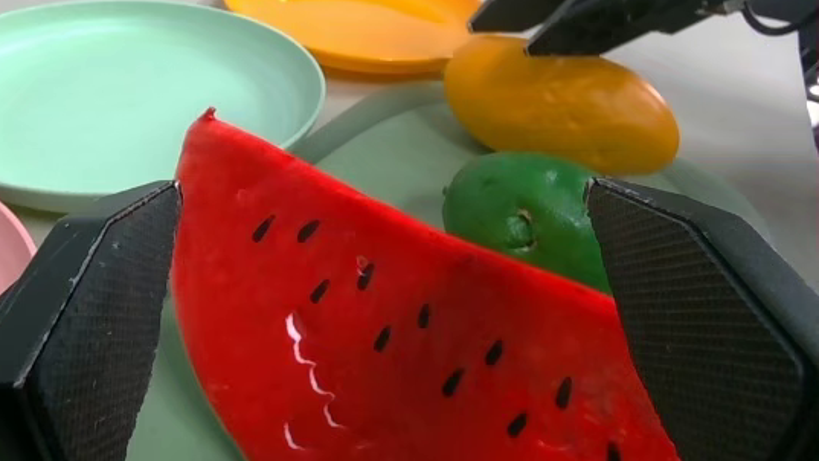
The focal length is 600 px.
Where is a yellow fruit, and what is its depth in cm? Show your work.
Pixel: (583, 110)
Edge pixels: (445, 80), (677, 131)
Apparent span = √((677 - 445)² + (131 - 80)²) = 238 px
Physical span ≈ 10.4 cm
Depth = focal length × physical span / apparent span = 600 × 10.4 / 238 = 26.2 cm
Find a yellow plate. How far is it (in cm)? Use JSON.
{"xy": [366, 16], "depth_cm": 44.7}
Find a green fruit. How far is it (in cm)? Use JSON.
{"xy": [516, 205], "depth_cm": 19.5}
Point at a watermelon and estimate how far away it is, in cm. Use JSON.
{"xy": [386, 365], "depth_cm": 12.7}
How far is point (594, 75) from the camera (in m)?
0.26
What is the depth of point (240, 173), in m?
0.15
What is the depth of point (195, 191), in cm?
15.2
